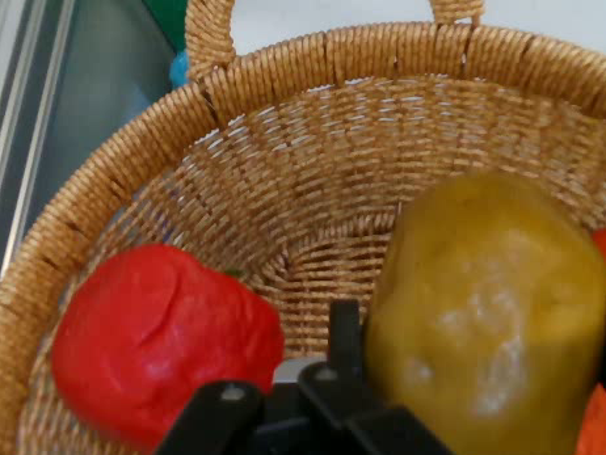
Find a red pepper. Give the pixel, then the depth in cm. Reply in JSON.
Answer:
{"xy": [161, 344], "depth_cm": 25.3}

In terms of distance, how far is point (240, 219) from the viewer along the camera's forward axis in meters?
0.326

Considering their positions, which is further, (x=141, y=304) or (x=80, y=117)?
(x=80, y=117)

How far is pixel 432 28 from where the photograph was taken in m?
0.275

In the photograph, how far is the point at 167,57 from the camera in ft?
2.636

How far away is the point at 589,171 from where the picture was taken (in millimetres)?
283

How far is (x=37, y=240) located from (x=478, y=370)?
0.184 metres

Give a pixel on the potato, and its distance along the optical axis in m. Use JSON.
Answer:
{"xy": [488, 310], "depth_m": 0.152}

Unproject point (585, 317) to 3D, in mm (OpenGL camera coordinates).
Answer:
(56, -18, -158)

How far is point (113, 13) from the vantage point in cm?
70.3

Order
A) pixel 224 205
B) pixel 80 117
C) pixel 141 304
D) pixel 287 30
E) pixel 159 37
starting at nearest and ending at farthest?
pixel 141 304
pixel 224 205
pixel 287 30
pixel 80 117
pixel 159 37

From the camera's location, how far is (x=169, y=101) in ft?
0.954

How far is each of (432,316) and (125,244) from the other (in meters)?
0.178

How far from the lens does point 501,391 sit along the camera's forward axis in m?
0.148

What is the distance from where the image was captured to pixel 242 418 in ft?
0.407

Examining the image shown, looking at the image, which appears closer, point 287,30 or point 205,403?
point 205,403

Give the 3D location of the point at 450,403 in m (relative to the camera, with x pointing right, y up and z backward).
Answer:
(0.028, -0.033, -0.150)

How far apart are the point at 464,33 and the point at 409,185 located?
7.1cm

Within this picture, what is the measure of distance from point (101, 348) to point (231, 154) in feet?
0.308
